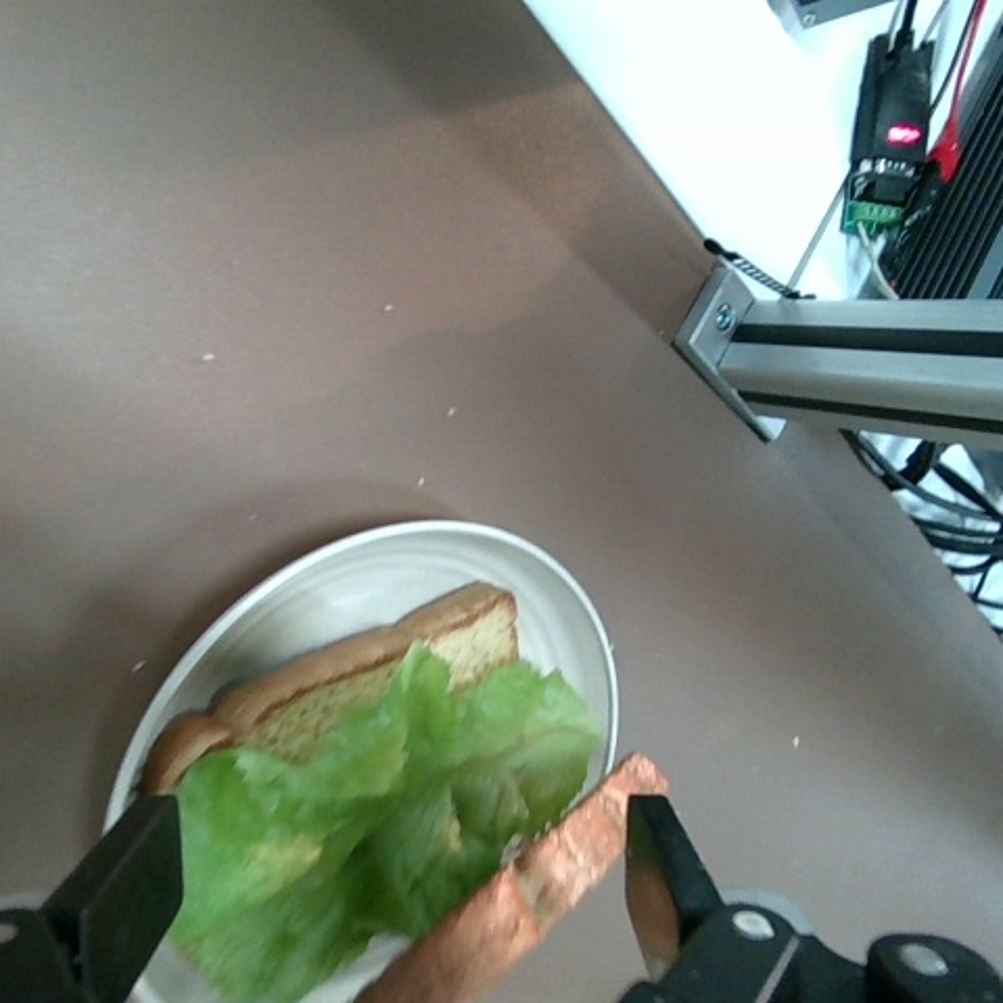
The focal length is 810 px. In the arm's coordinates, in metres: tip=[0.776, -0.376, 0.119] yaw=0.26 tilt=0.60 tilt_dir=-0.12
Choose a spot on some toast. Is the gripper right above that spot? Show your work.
Toast: pixel (285, 711)
Where the gripper would land: (235, 625)
Error right in the image ≈ 0.007 m
Error up in the image ≈ -0.024 m
Image right, in the arm's axes = (cos(yaw), sin(yaw)) = (cos(0.26), sin(0.26)) = (0.966, 0.257)
Image up, in the arm's axes = (-sin(yaw), cos(yaw)) = (-0.257, 0.966)
Move = error right × image right + error up × image up = 0.007 × (0.966, 0.257) + (-0.024) × (-0.257, 0.966) = (0.013, -0.021) m
Goal = tip + move = (0.776, -0.376) + (0.013, -0.021) = (0.789, -0.397) m
Length of the move = √(0.013² + (-0.021)²) = 0.025 m
Lined up (within 0.02 m)? 0.025 ≥ 0.02, so no
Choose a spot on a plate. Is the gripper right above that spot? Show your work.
Plate: pixel (358, 584)
Where the gripper would land: (235, 625)
Error right in the image ≈ 0.045 m
Error up in the image ≈ 0.002 m
Image right, in the arm's axes = (cos(yaw), sin(yaw)) = (cos(0.26), sin(0.26)) = (0.966, 0.257)
Image up, in the arm's axes = (-sin(yaw), cos(yaw)) = (-0.257, 0.966)
Move = error right × image right + error up × image up = 0.045 × (0.966, 0.257) + 0.002 × (-0.257, 0.966) = (0.043, 0.013) m
Goal = tip + move = (0.776, -0.376) + (0.043, 0.013) = (0.819, -0.363) m
Length of the move = √(0.043² + 0.013²) = 0.045 m
Lined up (within 0.02 m)? 0.045 ≥ 0.02, so no
